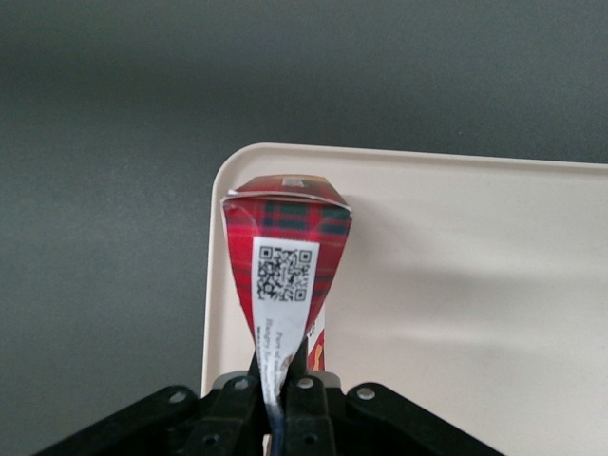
Prompt: Please report the distance between the lens and pixel (361, 49).
Response: 0.246 metres.

Prompt: How far away from the viewer does pixel (105, 37) sit?
Response: 0.246 metres.

Prompt: Estimate depth: pixel (359, 158).
Response: 0.245 metres.

Prompt: What depth would a depth sensor at the camera report for pixel (332, 409)?
Response: 0.109 metres.

Prompt: Depth of pixel (557, 299) from the viewer?
Response: 0.247 metres.

Prompt: Checking: how far is pixel (158, 280) from pixel (359, 158)?
Response: 0.159 metres.

Prompt: What is the distance between the camera and pixel (495, 412)?
Response: 0.248 metres.

Prompt: How much distance separates the camera from pixel (158, 280)?
Response: 0.249 metres.

